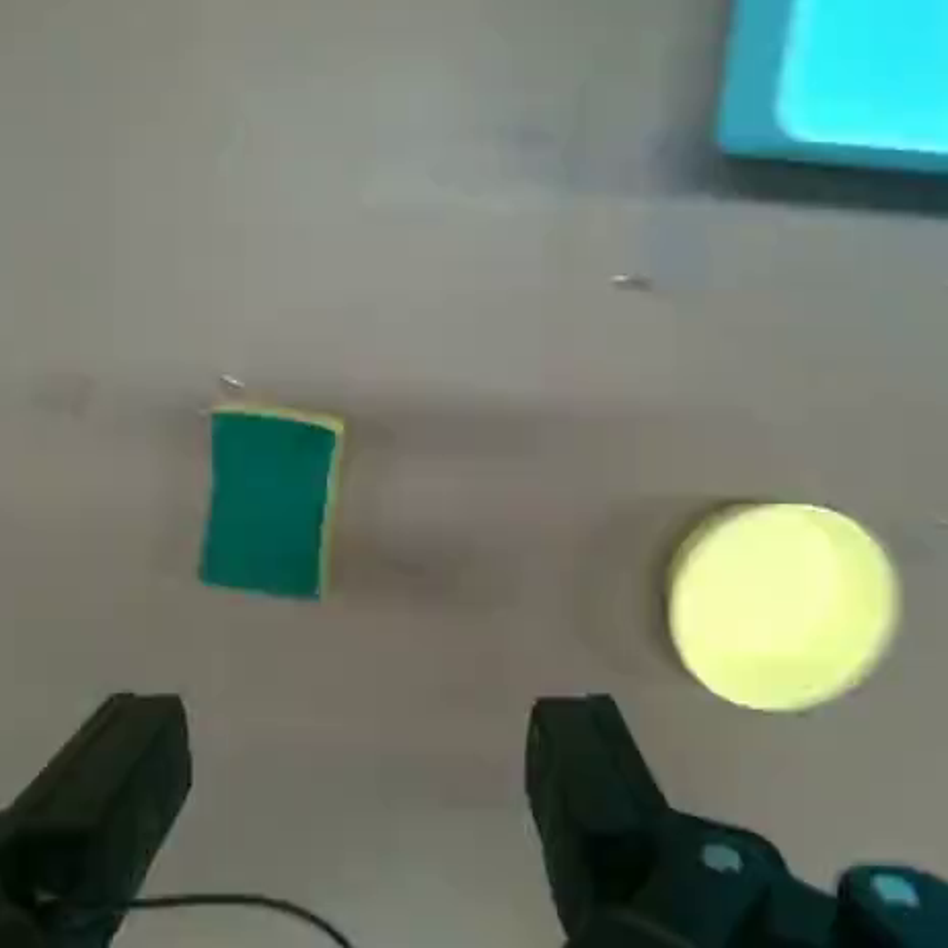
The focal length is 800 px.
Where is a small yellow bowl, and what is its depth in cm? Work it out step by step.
Location: (782, 589)
Opposite edges: (669, 607), (897, 607)
Apparent span = 897 − 669 = 228 px
True span ≈ 12.5 cm
Depth = focal length × true span / apparent span = 800 × 12.5 / 228 = 43.9 cm
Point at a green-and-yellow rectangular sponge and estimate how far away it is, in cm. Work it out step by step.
Location: (274, 453)
Opposite edges: (258, 590), (279, 409)
Apparent span = √((279 − 258)² + (590 − 409)²) = 182 px
True span ≈ 10.2 cm
Depth = focal length × true span / apparent span = 800 × 10.2 / 182 = 44.8 cm
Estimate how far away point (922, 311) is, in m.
0.434
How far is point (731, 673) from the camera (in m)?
0.448
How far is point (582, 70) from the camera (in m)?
0.407
